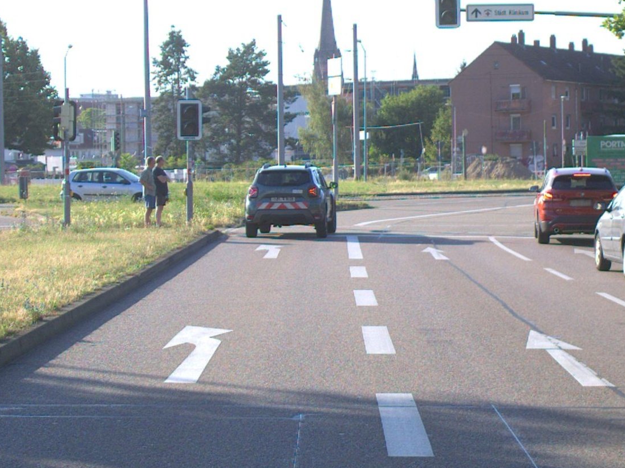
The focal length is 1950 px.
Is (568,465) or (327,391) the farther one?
(327,391)

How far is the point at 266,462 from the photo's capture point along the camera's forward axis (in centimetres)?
1057

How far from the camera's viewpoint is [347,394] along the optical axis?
45.0 ft

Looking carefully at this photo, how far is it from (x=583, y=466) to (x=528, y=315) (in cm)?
1066

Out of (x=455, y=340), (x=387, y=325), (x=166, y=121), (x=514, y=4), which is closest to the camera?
(x=455, y=340)

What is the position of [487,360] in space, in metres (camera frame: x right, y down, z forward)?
(1.44, 1.04, 16.16)

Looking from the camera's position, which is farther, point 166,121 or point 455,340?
point 166,121

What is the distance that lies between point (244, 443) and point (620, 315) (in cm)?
1066

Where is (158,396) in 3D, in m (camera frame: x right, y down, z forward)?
(-1.07, 1.12, 13.52)

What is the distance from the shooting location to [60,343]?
17.3 metres

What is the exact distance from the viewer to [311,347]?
17276 mm

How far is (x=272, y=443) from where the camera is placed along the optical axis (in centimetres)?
1123

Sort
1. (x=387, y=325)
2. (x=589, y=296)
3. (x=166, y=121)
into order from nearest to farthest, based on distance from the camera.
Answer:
1. (x=387, y=325)
2. (x=589, y=296)
3. (x=166, y=121)

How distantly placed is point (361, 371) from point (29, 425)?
390 cm

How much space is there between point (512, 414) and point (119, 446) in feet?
9.26

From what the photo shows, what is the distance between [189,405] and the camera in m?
13.1

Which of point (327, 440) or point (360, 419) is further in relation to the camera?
point (360, 419)

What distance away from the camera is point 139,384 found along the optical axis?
14365mm

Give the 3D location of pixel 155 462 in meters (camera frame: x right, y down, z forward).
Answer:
(-0.85, 1.23, 10.61)

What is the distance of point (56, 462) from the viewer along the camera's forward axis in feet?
34.3

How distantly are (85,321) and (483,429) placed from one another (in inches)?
305

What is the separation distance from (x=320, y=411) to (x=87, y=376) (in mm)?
2711

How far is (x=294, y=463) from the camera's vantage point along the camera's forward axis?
10540 millimetres
